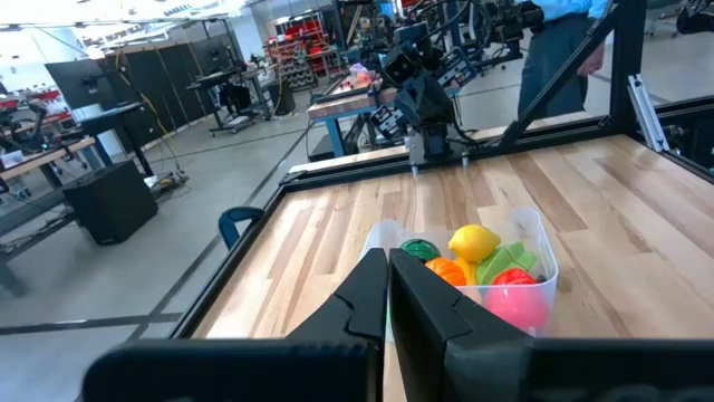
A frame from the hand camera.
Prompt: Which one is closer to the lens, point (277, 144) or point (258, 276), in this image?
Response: point (258, 276)

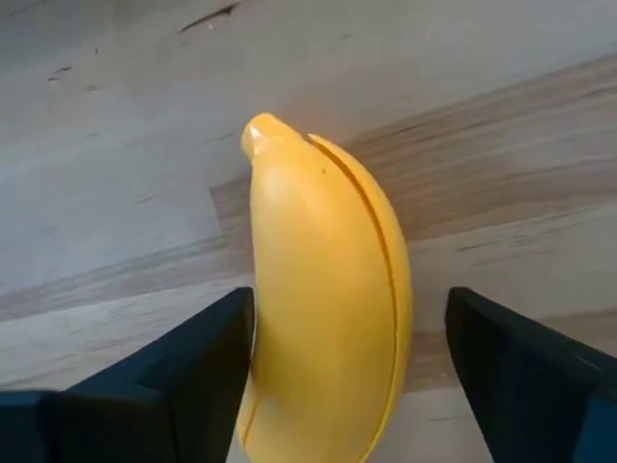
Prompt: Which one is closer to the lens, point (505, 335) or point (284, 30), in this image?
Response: point (505, 335)

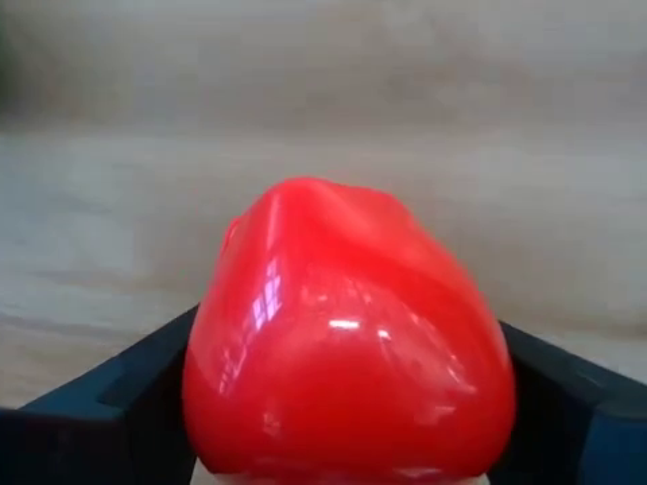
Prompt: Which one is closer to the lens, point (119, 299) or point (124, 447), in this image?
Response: point (124, 447)

